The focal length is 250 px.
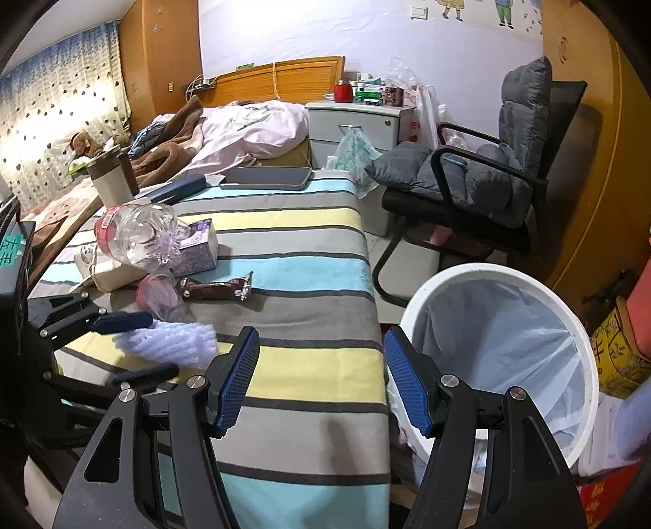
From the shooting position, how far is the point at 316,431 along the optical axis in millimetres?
136

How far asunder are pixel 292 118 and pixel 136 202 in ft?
2.892

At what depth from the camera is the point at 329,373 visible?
6.57 inches

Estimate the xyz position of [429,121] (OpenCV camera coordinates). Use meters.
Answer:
(0.482, -0.648, 0.879)

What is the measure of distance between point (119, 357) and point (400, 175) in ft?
2.122

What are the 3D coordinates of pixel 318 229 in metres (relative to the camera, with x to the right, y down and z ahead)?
(0.000, -0.048, 0.295)

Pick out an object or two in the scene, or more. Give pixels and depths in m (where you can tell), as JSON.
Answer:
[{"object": "bin", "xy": [586, 346]}, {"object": "striped table", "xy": [309, 261], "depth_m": 0.254}, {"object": "purple carton", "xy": [199, 246], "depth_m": 0.230}]

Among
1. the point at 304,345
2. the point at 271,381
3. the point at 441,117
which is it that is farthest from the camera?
the point at 441,117

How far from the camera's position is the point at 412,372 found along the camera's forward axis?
0.081 meters

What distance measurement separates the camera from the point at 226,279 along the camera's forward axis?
23.9cm

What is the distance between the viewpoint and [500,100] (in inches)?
28.81

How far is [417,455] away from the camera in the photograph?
0.129 metres

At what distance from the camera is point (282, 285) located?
9.05 inches

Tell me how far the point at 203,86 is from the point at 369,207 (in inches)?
65.64

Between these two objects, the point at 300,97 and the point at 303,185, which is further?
the point at 300,97

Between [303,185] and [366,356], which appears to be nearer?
[366,356]

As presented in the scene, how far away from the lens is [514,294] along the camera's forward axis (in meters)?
0.228

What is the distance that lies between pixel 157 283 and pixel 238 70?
1.865 meters
